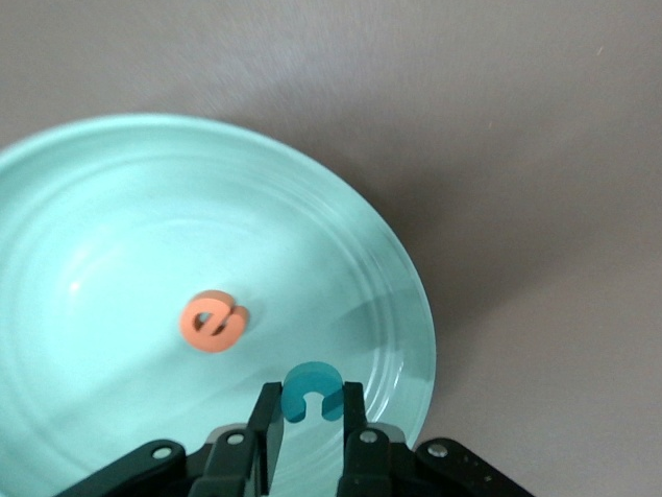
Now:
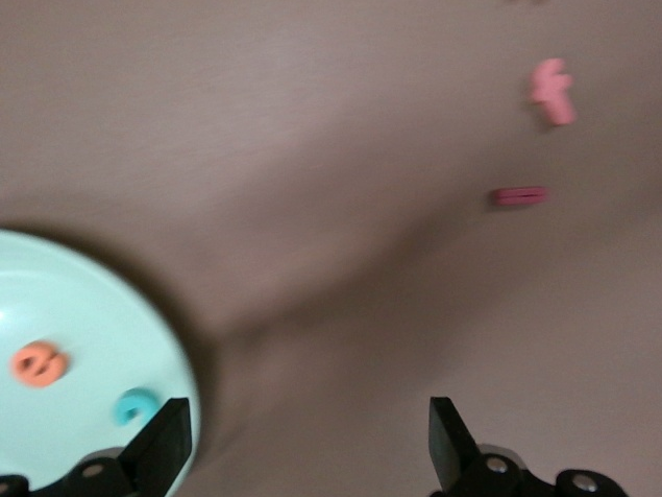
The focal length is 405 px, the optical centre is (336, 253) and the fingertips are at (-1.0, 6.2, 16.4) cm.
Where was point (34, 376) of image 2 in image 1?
[210, 338]
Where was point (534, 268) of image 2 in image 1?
out of view
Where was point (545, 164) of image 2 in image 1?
out of view
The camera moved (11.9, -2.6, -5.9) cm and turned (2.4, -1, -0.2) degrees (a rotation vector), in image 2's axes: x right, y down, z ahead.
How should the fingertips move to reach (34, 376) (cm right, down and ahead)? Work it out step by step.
Match in image 1: (210, 338)
Lens distortion: small
Corrected for the turn = (210, 338) rotated by (-2.4, 1, 0.2) degrees = (216, 355)
Disparity in x = 216 − 34 = 182 px
Pixels from centre = 216 − 336 = -120 px
Depth = (focal length × move right − pixels from centre × move ahead) / disparity = (405 × 11.9 − (-120) × (-5.9)) / 182 = (4819.5 − 708) / 182 = 4111.5 / 182 = 22.6 cm
Right of the camera ≈ -17.0 cm
Down from the camera ≈ 7.0 cm
From the fingertips = (right, down, depth) − fingertips = (-17.0, 7.0, 22.6) − (-1.0, 6.2, 16.4) = (-16.0, 0.8, 6.2) cm
Is that point where the fingertips would close? no
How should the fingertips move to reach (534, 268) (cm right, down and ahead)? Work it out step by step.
Match in image 1: out of view, so can't triangulate
Depth by eye ≈ 23.7 cm
Right of the camera = (x − centre x) × depth / focal length = (534 − 336) × 23.7 / 405 = 11.6 cm
Down from the camera = (y − centre y) × depth / focal length = (268 − 253) × 23.7 / 405 = 0.9 cm
From the fingertips = (right, down, depth) − fingertips = (11.6, 0.9, 23.7) − (-1.0, 6.2, 16.4) = (12.6, -5.3, 7.3) cm
Is that point where the fingertips would close? no
